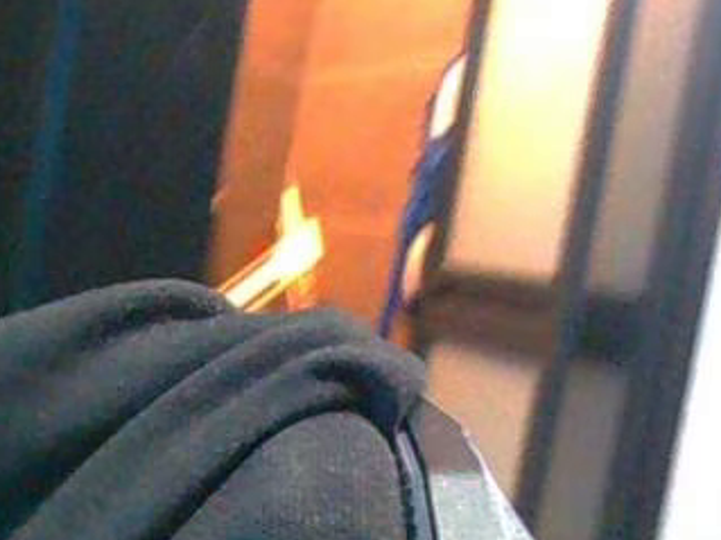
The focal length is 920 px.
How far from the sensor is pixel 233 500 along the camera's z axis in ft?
0.264

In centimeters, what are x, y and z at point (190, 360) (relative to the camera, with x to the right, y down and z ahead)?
(-1.8, 1.0, 9.7)

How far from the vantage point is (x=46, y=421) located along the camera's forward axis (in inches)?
3.55

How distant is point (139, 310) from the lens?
100mm

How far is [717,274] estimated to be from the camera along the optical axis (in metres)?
1.034

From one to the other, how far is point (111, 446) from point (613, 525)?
1027 millimetres

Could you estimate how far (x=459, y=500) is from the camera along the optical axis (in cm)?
8.9

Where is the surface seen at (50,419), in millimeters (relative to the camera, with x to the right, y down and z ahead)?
(-31, 15, 90)

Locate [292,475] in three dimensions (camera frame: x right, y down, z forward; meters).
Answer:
(-0.006, 0.019, 0.082)

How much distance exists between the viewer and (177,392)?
89 millimetres

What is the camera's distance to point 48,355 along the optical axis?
94 mm

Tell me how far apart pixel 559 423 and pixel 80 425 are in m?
0.911

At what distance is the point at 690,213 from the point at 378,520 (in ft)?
3.307

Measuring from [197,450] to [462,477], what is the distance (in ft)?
0.089

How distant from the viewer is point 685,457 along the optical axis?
1037 mm

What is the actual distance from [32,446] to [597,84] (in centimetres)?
94.0

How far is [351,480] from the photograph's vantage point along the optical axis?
8.3cm
